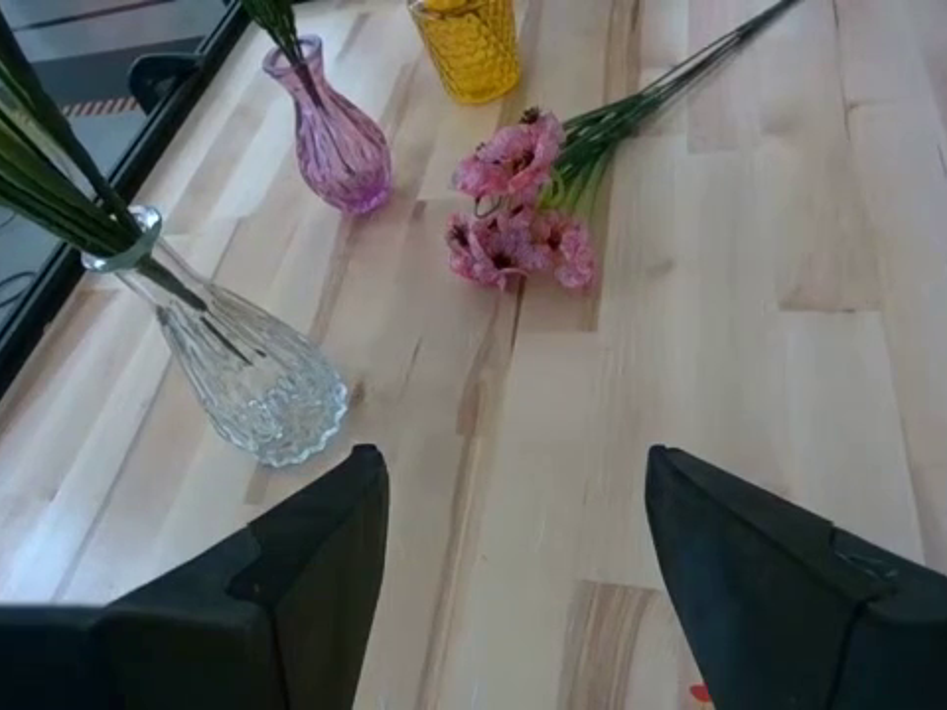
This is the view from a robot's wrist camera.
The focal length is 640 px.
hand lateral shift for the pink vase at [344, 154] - Left: 8.6 cm
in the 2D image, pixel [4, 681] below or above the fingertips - Below
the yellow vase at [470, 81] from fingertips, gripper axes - Left: 0.5 cm, up: 8.8 cm, forward: 41.2 cm
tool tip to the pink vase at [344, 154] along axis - 32.9 cm
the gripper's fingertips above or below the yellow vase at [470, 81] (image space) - Below
